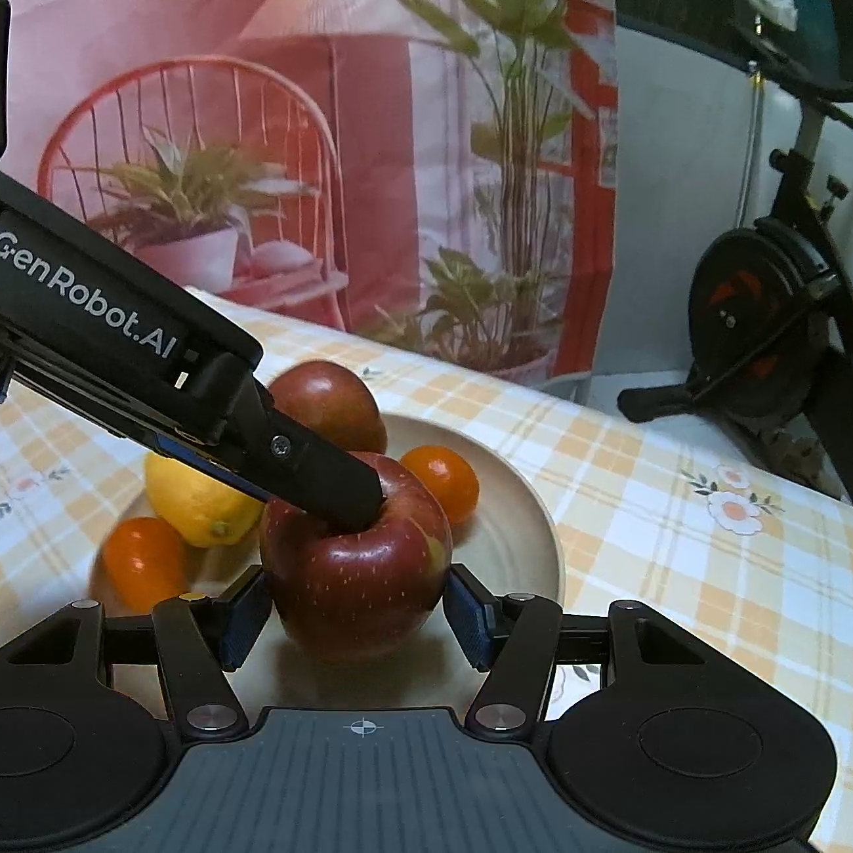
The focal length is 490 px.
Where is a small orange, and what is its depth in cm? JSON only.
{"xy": [447, 475], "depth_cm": 20.7}
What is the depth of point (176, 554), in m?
0.19
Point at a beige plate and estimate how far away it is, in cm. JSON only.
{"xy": [509, 546], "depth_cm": 20.1}
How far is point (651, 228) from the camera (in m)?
1.02
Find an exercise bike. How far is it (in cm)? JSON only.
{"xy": [746, 380], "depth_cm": 87.5}
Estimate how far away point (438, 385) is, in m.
0.34
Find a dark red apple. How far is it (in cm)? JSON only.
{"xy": [348, 596], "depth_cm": 11.3}
